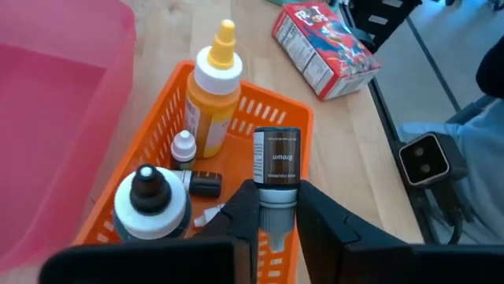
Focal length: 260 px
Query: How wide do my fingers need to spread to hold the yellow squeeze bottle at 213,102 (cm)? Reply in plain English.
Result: The estimated width of the yellow squeeze bottle at 213,102 is 3.2 cm.
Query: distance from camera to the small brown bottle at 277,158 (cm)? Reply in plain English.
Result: From the lens, the small brown bottle at 277,158 is about 9.5 cm away.
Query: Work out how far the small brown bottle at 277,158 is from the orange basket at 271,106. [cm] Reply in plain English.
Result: The estimated distance from the orange basket at 271,106 to the small brown bottle at 277,158 is 12.2 cm.
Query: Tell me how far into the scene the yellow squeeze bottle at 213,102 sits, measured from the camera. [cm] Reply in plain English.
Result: In this image, the depth of the yellow squeeze bottle at 213,102 is roughly 15.4 cm.
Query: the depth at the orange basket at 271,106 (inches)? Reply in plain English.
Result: The distance from the camera to the orange basket at 271,106 is 8.3 in.
